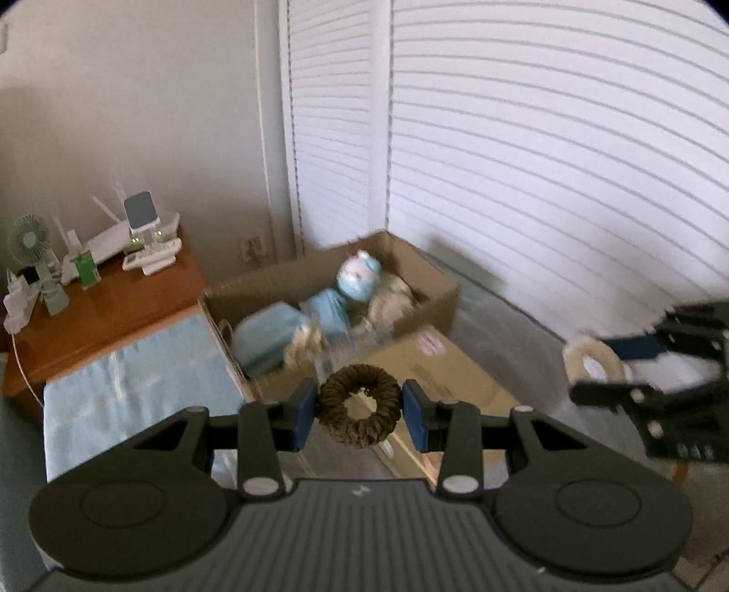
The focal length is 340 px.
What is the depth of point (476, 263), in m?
0.445
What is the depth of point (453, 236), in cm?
46.3
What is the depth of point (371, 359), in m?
0.260
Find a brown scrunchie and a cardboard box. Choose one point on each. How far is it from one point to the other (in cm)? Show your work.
Brown scrunchie: at (353, 432), depth ≈ 12.8 cm
Cardboard box: at (292, 282), depth ≈ 36.5 cm
Difference in the image plane ≈ 10.4 cm
Depth difference = 36.5 - 12.8 = 23.7 cm
Distance = √(difference in the image plane² + depth difference²) = √(10.4² + 23.7²) = 25.9 cm
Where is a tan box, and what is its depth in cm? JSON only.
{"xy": [423, 356], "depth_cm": 26.2}
